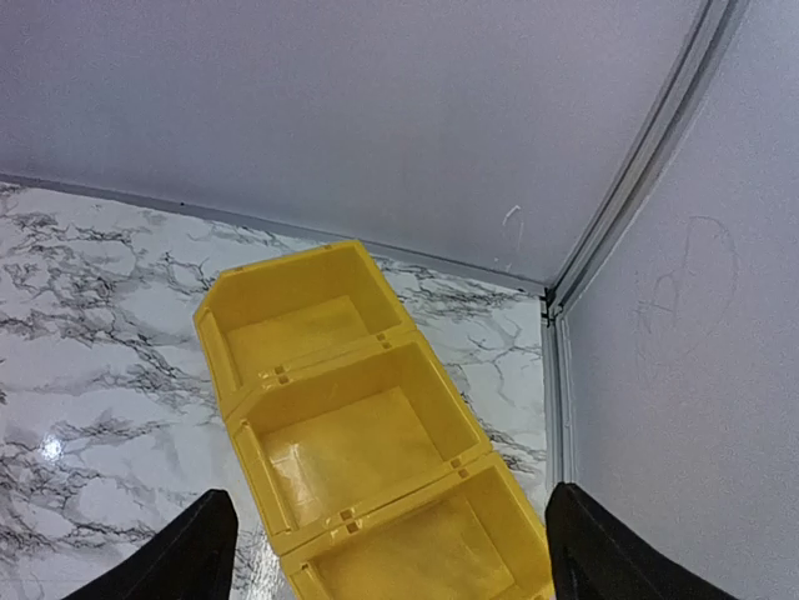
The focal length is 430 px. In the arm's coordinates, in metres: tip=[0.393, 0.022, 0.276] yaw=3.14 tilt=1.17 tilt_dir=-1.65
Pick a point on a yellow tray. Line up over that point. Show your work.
Yellow tray: at (356, 430)
Going straight down, the gripper lands at: (334, 577)
Offset right in the picture ≈ 0.015 m
Offset up in the picture ≈ 0.133 m
Picture right, in the arm's axes = (cos(yaw), sin(yaw)) = (cos(3.14), sin(3.14)) = (-1.000, 0.002)
Picture up, in the arm's axes = (-sin(yaw), cos(yaw)) = (-0.002, -1.000)
Move = offset right * picture right + offset up * picture up = 0.015 * (-1.000, 0.002) + 0.133 * (-0.002, -1.000) = (-0.015, -0.133) m
New position = tip + move = (0.393, 0.022) + (-0.015, -0.133) = (0.378, -0.111) m
Length of the move = sqrt((-0.015)^2 + (-0.133)^2) = 0.134 m
Lined up already (within 0.02 m)? 0.134 >= 0.02, so no
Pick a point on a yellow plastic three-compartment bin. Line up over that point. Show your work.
Yellow plastic three-compartment bin: at (387, 499)
Going straight down, the gripper lands at: (334, 577)
Offset right in the picture ≈ 0.030 m
Offset up in the picture ≈ 0.050 m
Picture right, in the arm's axes = (cos(yaw), sin(yaw)) = (cos(3.14), sin(3.14)) = (-1.000, 0.002)
Picture up, in the arm's axes = (-sin(yaw), cos(yaw)) = (-0.002, -1.000)
Move = offset right * picture right + offset up * picture up = 0.030 * (-1.000, 0.002) + 0.050 * (-0.002, -1.000) = (-0.030, -0.050) m
New position = tip + move = (0.393, 0.022) + (-0.030, -0.050) = (0.363, -0.028) m
Length of the move = sqrt((-0.030)^2 + (-0.050)^2) = 0.058 m
Lined up already (within 0.02 m)? 0.058 >= 0.02, so no
